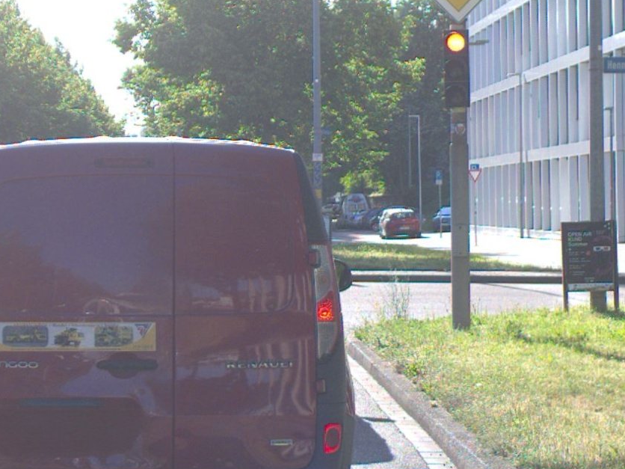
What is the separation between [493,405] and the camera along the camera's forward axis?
17487 mm

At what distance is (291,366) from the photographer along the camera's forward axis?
32.9 feet

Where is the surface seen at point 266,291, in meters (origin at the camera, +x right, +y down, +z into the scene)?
(-0.18, 0.22, 10.01)

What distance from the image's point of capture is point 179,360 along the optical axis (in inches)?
392

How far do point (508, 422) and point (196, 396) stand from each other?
652cm

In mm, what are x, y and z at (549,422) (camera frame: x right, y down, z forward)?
(1442, 1136, 15612)

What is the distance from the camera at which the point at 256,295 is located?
393 inches

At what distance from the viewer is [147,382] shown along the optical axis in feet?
32.6

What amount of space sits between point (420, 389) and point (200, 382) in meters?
9.88

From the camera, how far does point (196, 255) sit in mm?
9975

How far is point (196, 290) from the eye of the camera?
997 cm

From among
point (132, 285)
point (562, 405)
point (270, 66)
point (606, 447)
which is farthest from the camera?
point (270, 66)

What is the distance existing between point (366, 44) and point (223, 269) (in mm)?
60872

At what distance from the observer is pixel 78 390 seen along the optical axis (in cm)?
990

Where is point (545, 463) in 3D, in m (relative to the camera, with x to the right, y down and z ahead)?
(1.23, 1.21, 13.62)

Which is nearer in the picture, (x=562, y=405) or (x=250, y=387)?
(x=250, y=387)

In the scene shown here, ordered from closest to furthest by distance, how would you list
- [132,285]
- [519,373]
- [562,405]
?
[132,285] < [562,405] < [519,373]

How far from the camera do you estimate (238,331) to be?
9957mm

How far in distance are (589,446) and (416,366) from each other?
7.55 metres

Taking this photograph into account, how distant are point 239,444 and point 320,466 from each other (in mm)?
331

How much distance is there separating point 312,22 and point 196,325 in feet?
196

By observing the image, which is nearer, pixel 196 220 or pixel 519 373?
pixel 196 220

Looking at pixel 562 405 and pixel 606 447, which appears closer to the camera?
pixel 606 447
